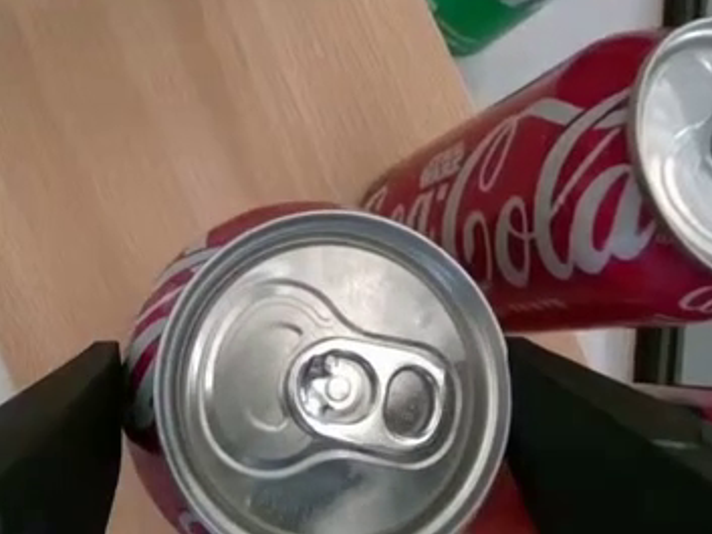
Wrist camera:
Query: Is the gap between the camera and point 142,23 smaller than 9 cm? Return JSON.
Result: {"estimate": false}
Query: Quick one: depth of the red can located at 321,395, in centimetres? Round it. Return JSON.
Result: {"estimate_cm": 10}
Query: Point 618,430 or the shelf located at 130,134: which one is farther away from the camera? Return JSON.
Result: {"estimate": "shelf located at 130,134"}
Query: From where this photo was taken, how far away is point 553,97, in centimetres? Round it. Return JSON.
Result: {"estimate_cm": 15}
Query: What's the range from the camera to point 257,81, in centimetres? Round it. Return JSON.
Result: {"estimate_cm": 24}
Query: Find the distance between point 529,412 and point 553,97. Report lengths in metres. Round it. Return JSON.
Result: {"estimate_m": 0.08}
